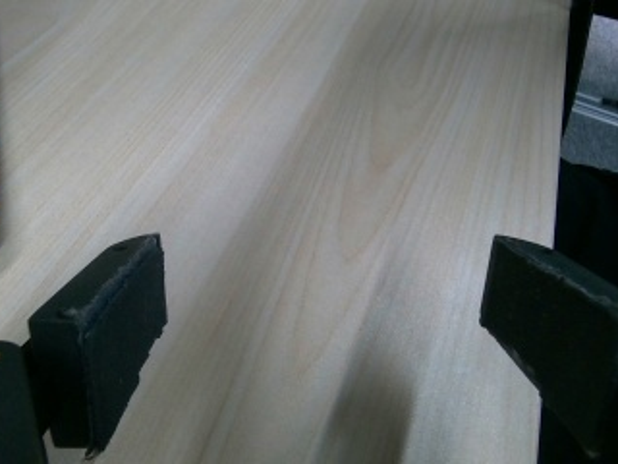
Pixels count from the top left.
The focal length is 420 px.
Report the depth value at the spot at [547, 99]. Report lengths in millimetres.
Around 202 millimetres

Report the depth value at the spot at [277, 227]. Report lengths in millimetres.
Around 147 millimetres

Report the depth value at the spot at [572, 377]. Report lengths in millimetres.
Around 72 millimetres

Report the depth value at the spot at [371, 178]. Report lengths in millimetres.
Around 164 millimetres

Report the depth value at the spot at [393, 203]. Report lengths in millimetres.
Around 159 millimetres

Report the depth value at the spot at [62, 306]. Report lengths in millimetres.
Around 62 millimetres

